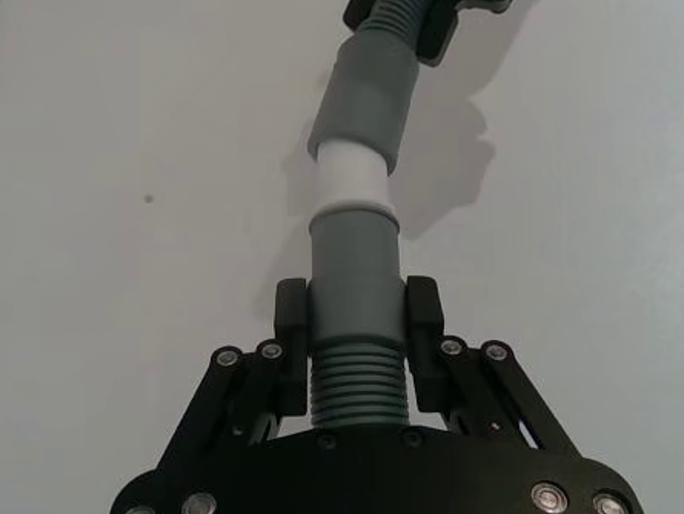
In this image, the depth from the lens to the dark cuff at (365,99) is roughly 16.7 cm.
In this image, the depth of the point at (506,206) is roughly 27.1 cm.
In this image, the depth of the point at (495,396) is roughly 13.0 cm.
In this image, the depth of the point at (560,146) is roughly 28.3 cm.
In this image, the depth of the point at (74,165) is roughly 31.7 cm.
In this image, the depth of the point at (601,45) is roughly 31.1 cm.
